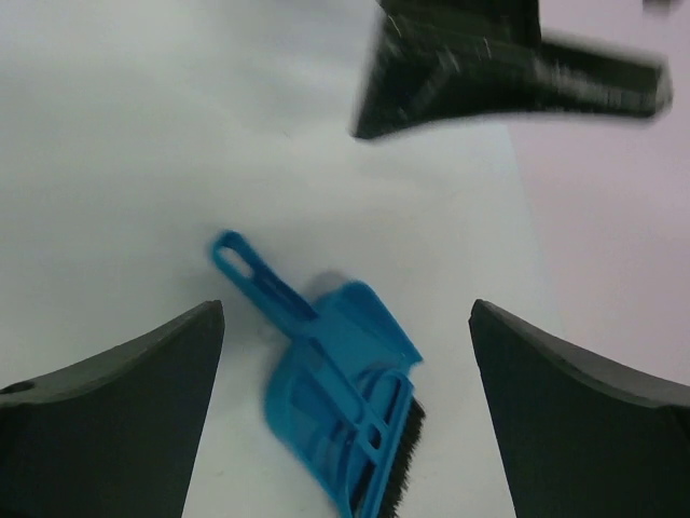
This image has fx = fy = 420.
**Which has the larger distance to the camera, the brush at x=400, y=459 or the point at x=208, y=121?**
The brush at x=400, y=459, by depth.

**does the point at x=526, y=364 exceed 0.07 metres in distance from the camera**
Yep.

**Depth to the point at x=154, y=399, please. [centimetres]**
About 9.8 centimetres from the camera.

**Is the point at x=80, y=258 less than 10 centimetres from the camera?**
Nope.

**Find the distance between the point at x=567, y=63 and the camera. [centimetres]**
Somewhere near 14.1 centimetres.

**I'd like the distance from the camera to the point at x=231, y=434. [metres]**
It's 0.221 metres away.

